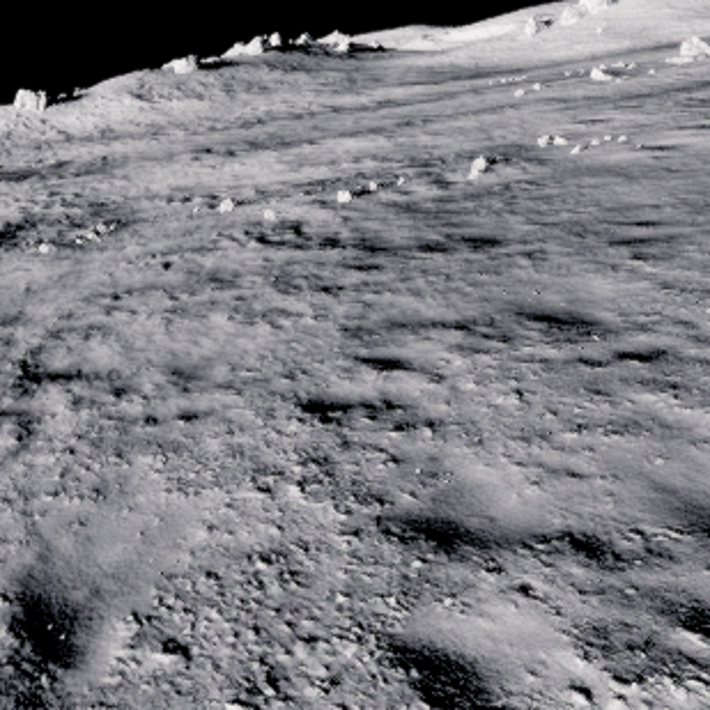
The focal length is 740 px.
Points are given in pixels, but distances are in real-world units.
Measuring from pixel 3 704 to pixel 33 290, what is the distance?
39.7ft

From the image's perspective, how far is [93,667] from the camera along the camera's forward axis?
4.08 meters

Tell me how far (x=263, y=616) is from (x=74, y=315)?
8.57 metres

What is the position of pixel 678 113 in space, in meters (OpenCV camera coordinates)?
(9.63, -7.43, 23.03)

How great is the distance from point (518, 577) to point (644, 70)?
1662 inches

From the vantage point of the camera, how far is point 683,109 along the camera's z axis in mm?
23889

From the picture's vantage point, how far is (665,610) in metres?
4.08

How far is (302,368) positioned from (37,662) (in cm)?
419

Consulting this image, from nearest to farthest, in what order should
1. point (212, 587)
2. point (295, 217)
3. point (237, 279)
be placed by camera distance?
point (212, 587), point (237, 279), point (295, 217)

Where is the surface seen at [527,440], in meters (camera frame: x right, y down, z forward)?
(1.24, 0.59, 5.83)

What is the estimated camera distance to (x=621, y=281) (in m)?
9.04

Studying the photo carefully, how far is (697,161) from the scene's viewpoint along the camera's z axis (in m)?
15.3

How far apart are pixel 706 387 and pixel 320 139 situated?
31.1 meters

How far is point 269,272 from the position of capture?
40.2 ft

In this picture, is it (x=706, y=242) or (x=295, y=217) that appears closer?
(x=706, y=242)

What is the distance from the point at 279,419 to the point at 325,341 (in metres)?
2.00

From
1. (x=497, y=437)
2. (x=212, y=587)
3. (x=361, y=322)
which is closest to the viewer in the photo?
(x=212, y=587)

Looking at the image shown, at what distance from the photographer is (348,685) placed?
12.5 ft

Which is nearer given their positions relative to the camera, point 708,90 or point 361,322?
point 361,322

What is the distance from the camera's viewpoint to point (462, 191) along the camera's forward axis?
16466 mm

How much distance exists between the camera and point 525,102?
35654mm

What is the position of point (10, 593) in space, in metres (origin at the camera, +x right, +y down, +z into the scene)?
(-2.27, 1.55, 4.77)

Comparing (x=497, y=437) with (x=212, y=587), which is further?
(x=497, y=437)
